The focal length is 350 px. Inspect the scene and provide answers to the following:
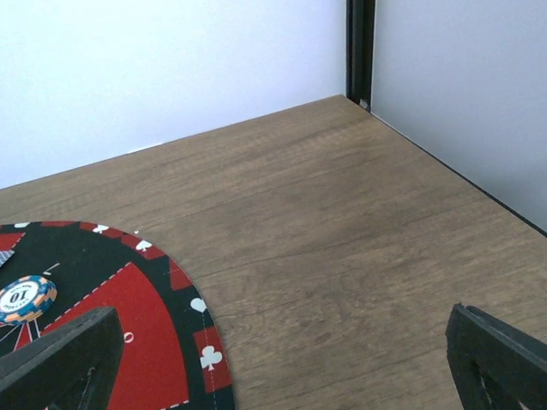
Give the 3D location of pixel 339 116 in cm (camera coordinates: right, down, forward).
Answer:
(8.6, -11.4, 45.3)

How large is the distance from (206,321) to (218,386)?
0.05 meters

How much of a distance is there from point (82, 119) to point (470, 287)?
1.477 feet

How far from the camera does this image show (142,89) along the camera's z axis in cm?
43.9

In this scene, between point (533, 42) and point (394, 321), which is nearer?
point (394, 321)

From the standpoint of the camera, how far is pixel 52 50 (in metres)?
0.38

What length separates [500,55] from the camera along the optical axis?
302mm

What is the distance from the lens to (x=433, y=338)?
8.33 inches

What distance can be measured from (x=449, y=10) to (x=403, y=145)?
0.14 m

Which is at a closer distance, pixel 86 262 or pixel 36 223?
pixel 86 262

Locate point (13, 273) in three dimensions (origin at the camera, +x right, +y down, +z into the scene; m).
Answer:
(-0.224, 0.059, 0.304)

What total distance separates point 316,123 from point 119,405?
1.181 ft

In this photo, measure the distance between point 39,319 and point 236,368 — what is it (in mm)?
160

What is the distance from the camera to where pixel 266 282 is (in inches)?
10.32

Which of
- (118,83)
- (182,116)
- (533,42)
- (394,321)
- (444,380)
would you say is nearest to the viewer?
(444,380)

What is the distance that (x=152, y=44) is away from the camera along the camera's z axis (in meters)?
0.41

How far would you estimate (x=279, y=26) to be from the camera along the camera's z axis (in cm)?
45.1

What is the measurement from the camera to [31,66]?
15.03 inches

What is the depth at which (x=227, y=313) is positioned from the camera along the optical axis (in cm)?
24.6

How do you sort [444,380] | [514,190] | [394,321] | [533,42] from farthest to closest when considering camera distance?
[514,190] → [533,42] → [394,321] → [444,380]

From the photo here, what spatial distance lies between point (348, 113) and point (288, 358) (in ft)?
1.09

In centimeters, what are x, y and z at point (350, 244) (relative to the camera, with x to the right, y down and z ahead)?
(6.2, 3.1, 28.1)

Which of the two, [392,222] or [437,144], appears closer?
[392,222]
